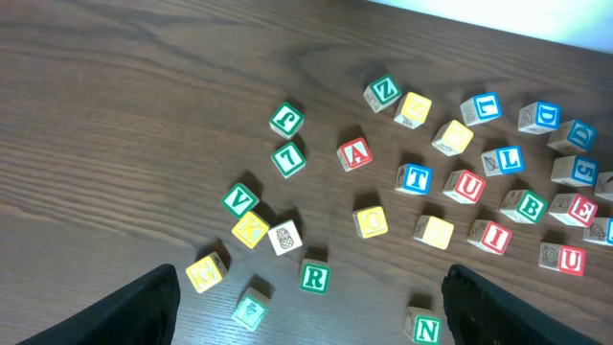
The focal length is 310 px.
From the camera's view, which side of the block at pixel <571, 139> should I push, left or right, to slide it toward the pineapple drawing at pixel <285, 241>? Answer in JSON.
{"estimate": "right"}
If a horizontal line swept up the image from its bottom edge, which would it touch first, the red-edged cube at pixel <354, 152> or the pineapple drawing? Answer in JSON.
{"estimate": "the pineapple drawing"}
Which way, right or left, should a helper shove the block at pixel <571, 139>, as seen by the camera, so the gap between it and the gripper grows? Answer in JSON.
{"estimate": "right"}
